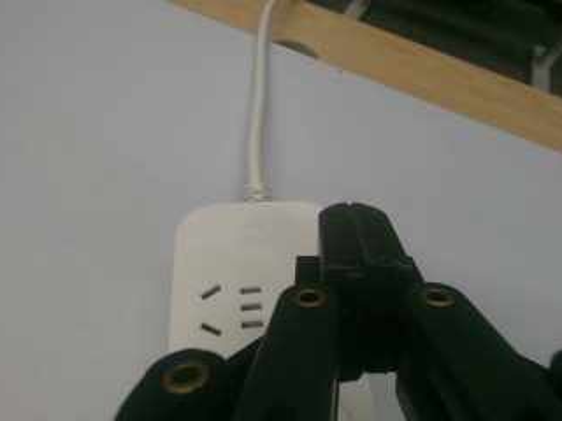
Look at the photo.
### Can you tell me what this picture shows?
A dark robot gripper is in front of a white object with slots and a cord, lying on a pale surface with a wooden edge.

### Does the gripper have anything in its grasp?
No, it doesn't appear to be holding anything.

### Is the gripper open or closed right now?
The gripper looks closed, with its fingertips together.

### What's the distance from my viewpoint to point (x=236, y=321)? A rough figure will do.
0.14 meters

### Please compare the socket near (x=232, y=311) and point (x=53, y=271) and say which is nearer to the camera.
the socket near (x=232, y=311)

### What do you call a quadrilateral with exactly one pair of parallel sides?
A trapezoid (or trapezium)

